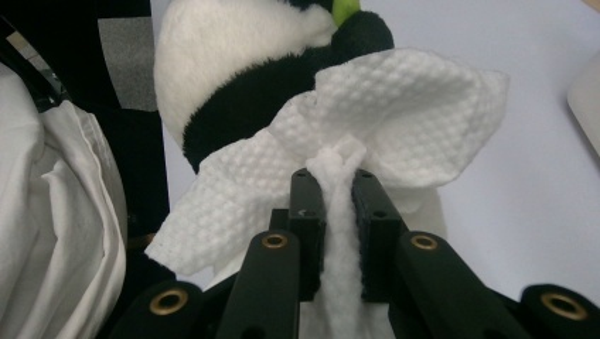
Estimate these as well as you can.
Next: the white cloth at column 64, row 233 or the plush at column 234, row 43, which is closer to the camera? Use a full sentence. Between the white cloth at column 64, row 233 and the plush at column 234, row 43, the one more in the foreground is the plush.
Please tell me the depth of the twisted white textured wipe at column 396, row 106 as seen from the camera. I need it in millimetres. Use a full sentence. The estimated depth of the twisted white textured wipe at column 396, row 106 from the camera is 96 mm.
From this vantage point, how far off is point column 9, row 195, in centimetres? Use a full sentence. Along the camera's viewing axis, point column 9, row 195 is 23.9 cm out.
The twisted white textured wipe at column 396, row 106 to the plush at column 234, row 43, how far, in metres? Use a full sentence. Measured in 3D, the distance from the twisted white textured wipe at column 396, row 106 to the plush at column 234, row 43 is 0.079 m.
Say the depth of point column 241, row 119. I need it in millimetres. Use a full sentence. The depth of point column 241, row 119 is 141 mm.
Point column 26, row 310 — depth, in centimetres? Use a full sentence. Point column 26, row 310 lies at roughly 22.9 cm from the camera.
